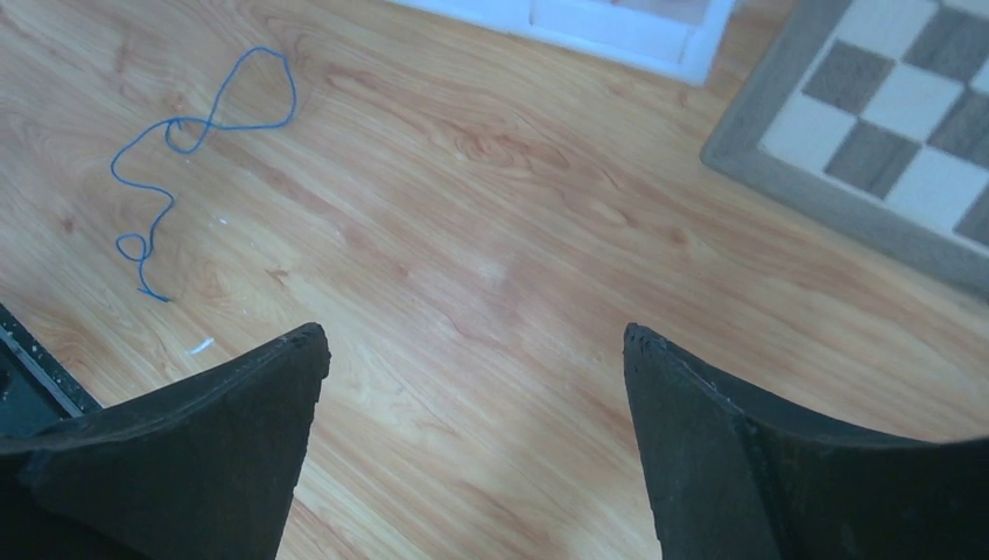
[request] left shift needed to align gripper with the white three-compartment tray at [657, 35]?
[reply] no
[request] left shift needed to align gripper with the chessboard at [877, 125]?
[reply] no
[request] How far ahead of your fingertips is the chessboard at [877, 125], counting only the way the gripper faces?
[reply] 13.1 cm
